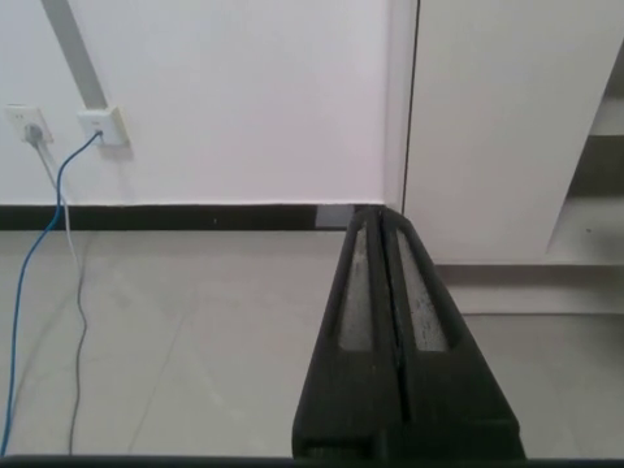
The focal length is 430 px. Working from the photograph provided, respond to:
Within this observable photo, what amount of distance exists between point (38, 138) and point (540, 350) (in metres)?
0.920

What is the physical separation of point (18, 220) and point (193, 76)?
1.629 ft

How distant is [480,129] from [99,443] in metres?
0.628

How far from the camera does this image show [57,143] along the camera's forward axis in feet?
2.595

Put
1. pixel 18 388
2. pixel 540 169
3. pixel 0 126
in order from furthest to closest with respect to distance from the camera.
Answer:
pixel 0 126, pixel 18 388, pixel 540 169

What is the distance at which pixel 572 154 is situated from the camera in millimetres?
483

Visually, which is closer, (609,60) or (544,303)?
(609,60)

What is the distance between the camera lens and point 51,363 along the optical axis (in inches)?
26.63

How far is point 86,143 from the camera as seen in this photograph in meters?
0.753

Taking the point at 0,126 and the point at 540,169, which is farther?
the point at 0,126

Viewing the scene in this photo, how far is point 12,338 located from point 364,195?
64.4 centimetres

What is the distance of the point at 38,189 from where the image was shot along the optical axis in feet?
2.794

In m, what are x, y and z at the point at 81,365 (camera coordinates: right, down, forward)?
(-0.353, 0.202, 0.667)

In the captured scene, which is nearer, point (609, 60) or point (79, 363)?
point (609, 60)

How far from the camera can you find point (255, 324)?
69.8 cm

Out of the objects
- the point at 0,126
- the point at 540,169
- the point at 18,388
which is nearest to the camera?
the point at 540,169

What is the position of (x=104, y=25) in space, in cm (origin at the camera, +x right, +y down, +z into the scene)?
(-31.4, -31.7, 66.5)

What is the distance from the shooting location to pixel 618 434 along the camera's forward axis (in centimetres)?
52.1

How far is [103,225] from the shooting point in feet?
2.889

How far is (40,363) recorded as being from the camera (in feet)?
2.226

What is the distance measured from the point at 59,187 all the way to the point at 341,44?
0.554m

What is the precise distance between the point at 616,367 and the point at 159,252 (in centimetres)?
80.5

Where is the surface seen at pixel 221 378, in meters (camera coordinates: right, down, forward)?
(-0.133, 0.213, 0.628)
